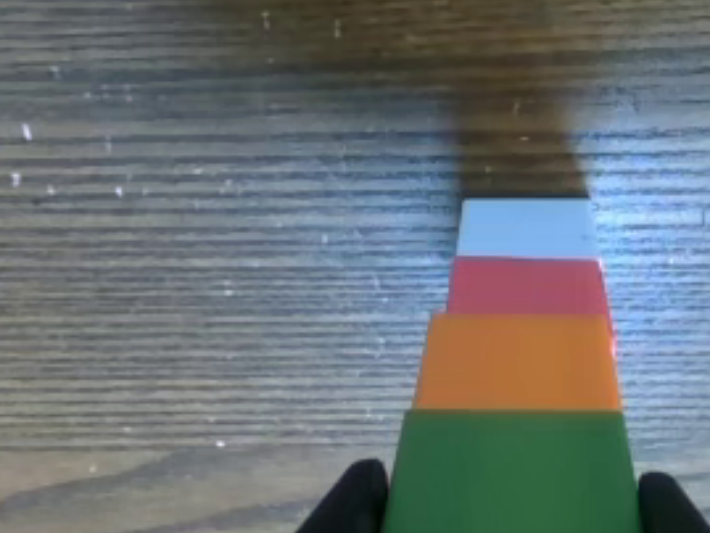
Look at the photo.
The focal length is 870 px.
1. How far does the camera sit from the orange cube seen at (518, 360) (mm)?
Around 105 mm.
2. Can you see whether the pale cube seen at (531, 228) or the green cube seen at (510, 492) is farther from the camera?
The pale cube.
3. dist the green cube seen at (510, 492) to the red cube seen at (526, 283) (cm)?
Around 5.0 cm.
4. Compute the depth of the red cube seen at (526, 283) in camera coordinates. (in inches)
Around 5.1 in.
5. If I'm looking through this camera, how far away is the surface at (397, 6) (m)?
Around 0.158 m.
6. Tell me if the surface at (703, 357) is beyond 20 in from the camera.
Nope.
